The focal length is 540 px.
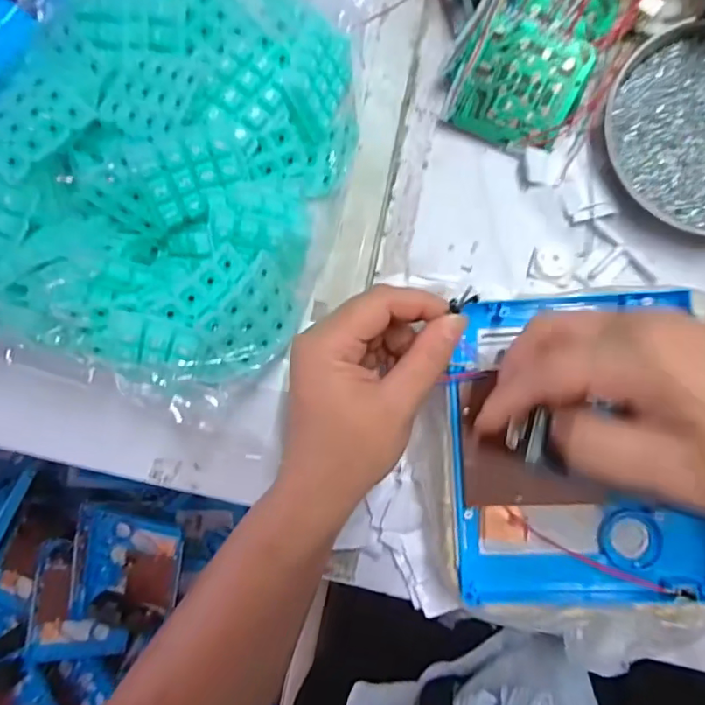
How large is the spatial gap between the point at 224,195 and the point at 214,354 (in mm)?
93

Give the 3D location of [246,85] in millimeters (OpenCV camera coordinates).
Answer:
(-60, -155, 312)

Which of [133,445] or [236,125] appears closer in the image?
[236,125]

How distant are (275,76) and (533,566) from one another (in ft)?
1.043

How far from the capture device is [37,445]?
35.1 centimetres

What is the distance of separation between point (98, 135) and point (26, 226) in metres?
0.068

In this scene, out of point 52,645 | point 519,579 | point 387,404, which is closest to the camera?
point 387,404

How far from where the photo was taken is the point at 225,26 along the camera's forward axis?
1.067 feet

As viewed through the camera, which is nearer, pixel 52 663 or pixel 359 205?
pixel 359 205

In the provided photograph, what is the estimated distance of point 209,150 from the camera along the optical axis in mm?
303

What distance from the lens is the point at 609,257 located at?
329mm

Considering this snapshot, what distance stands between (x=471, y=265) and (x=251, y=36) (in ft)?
0.631

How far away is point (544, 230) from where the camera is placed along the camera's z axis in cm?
34.1

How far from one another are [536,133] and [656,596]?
27.9 centimetres

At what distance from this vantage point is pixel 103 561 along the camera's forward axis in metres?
0.791

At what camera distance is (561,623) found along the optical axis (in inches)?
11.25

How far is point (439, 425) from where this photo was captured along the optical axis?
0.302 meters

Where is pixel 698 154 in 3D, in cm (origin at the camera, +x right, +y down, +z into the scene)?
(21.8, -12.5, 32.6)

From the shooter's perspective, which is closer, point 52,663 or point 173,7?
point 173,7

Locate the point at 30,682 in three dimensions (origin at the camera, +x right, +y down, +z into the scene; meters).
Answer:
(-0.462, 0.475, 0.813)

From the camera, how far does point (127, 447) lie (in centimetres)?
35.4

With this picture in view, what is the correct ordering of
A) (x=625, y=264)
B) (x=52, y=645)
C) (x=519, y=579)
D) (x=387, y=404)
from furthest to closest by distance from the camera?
(x=52, y=645) > (x=625, y=264) > (x=519, y=579) > (x=387, y=404)

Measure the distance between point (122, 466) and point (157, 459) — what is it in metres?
0.022
